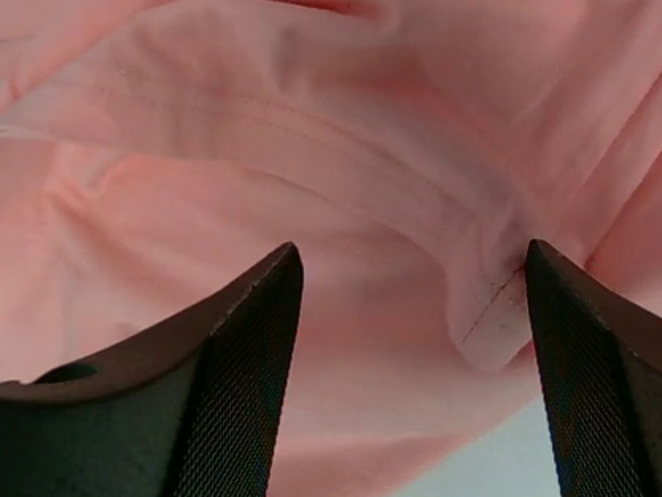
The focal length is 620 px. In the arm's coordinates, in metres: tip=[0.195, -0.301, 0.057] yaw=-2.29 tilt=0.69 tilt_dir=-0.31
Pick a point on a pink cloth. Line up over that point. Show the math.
Pink cloth: pixel (401, 34)
Spot straight below the gripper: (445, 218)
Gap right in the picture: about -0.009 m
Gap up in the picture: about 0.051 m
Picture right, in the arm's axes = (cos(yaw), sin(yaw)) = (cos(-2.29), sin(-2.29)) = (-0.659, -0.752)
Picture up, in the arm's axes = (-sin(yaw), cos(yaw)) = (0.752, -0.659)
Move = gap right * picture right + gap up * picture up = -0.009 * (-0.659, -0.752) + 0.051 * (0.752, -0.659) = (0.044, -0.027) m
Target = tip + move = (0.195, -0.301) + (0.044, -0.027) = (0.239, -0.328) m
Length of the move = sqrt(0.044^2 + (-0.027)^2) = 0.052 m
Lined up before moving (within 0.02 m)? 0.052 >= 0.02, so no
